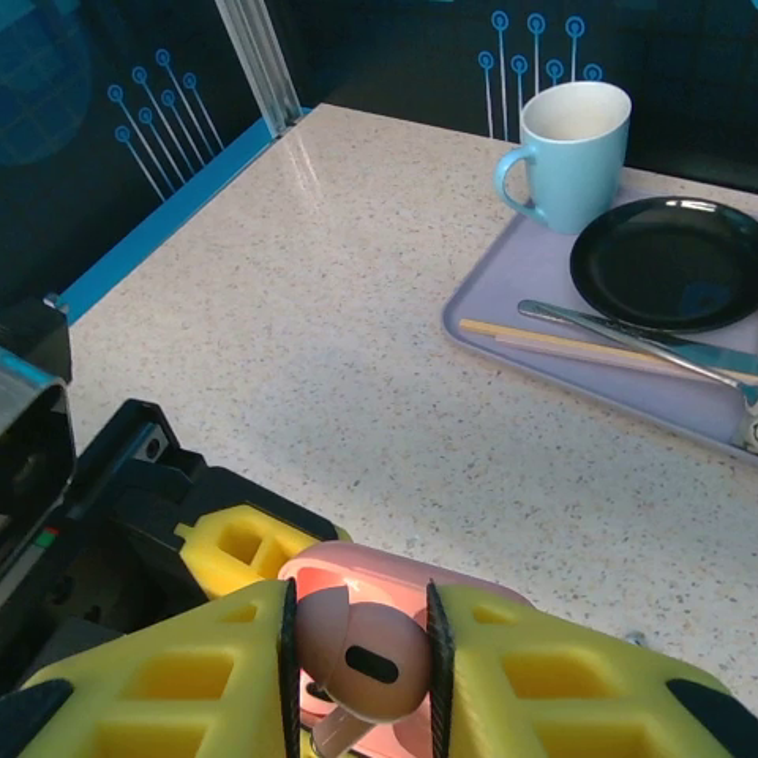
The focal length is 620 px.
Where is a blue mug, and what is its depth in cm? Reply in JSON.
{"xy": [567, 150], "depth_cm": 47.1}
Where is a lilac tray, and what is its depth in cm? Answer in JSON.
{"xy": [512, 318], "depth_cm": 51.2}
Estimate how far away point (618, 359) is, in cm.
45.4
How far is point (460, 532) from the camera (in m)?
0.421
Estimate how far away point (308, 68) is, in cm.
77.7
